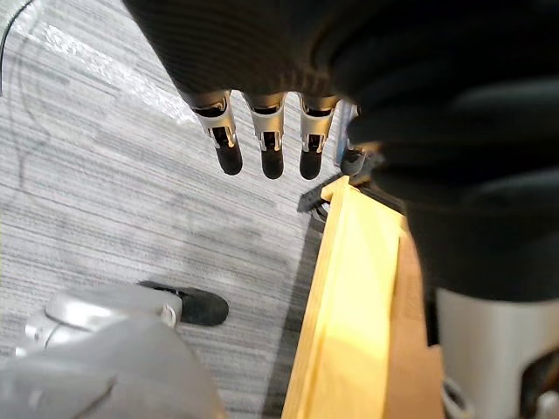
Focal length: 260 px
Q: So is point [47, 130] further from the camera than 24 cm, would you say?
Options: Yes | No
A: Yes
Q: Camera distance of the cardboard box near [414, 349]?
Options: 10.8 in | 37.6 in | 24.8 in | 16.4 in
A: 16.4 in
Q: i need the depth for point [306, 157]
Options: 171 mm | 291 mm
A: 171 mm
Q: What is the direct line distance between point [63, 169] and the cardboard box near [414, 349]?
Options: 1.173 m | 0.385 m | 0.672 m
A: 0.672 m
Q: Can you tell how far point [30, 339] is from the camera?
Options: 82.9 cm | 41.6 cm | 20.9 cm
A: 20.9 cm
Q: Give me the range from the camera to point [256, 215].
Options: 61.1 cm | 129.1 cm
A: 61.1 cm
